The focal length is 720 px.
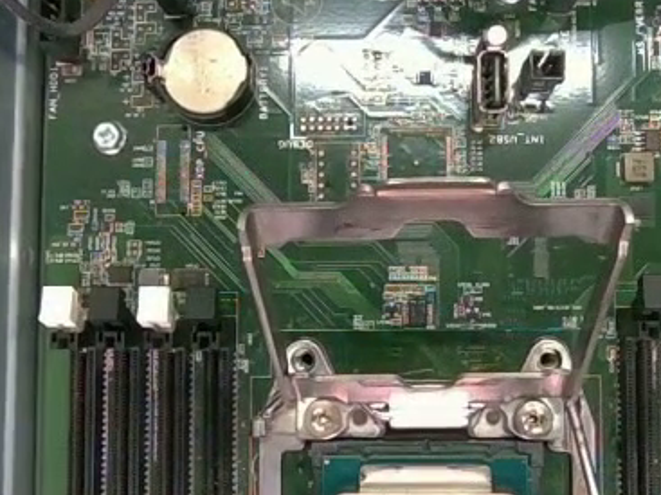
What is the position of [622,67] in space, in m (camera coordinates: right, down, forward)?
(0.069, -0.042, 0.164)

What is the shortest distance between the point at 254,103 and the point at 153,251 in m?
0.042

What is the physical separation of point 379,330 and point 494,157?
4.8 cm

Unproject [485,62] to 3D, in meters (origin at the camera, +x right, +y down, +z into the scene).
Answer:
(0.034, -0.041, 0.157)

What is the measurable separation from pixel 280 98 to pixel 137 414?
80 mm

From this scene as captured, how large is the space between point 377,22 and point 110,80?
65 mm

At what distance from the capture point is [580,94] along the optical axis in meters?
0.164

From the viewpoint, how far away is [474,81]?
0.162 meters

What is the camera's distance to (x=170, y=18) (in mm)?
175

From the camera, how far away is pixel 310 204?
0.167 m

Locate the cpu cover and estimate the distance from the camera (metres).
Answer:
(434, 207), 0.165 metres

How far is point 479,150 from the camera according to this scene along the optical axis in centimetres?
16.5

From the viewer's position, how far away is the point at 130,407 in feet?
0.541

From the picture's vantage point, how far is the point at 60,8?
17.0 centimetres

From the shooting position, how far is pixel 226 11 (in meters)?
0.174
